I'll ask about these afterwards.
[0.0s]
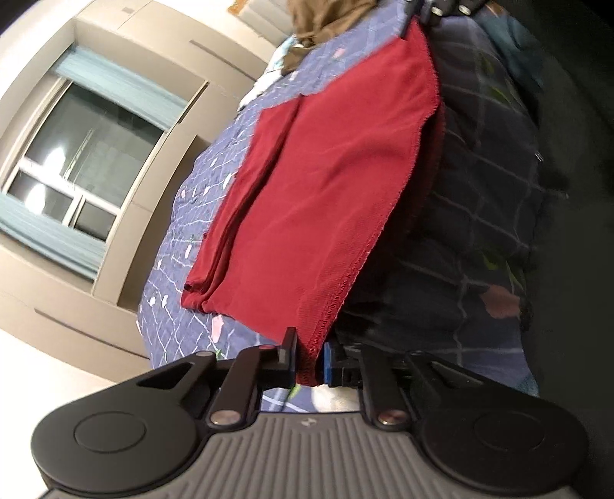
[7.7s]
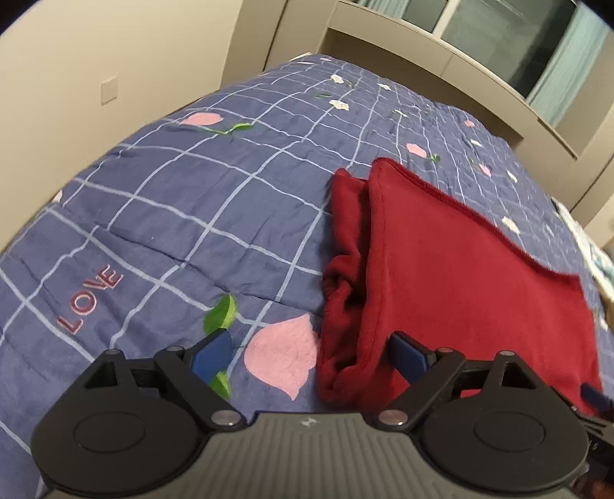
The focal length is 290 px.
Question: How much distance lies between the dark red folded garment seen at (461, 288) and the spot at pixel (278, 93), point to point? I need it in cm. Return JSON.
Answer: {"answer_cm": 41.0}

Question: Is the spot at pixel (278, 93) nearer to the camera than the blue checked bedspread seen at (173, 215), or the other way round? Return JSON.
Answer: {"answer": "blue checked bedspread seen at (173, 215)"}

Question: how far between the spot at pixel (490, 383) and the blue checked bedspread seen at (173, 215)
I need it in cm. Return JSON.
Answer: {"answer_cm": 20.8}

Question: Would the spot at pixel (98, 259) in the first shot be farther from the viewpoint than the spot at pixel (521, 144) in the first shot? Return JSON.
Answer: {"answer": true}

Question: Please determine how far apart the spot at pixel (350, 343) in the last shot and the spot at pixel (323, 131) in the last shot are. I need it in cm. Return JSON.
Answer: {"answer_cm": 31.4}

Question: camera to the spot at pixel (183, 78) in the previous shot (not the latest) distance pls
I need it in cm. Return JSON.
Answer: {"answer_cm": 187.3}

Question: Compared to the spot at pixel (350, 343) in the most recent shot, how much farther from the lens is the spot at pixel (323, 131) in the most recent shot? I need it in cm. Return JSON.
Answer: {"answer_cm": 21.0}

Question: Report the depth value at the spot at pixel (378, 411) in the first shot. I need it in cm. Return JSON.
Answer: {"answer_cm": 6.2}

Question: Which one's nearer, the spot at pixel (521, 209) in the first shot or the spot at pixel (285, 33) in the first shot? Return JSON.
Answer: {"answer": "spot at pixel (521, 209) in the first shot"}

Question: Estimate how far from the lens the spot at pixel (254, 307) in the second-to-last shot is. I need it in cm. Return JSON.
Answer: {"answer_cm": 28.4}

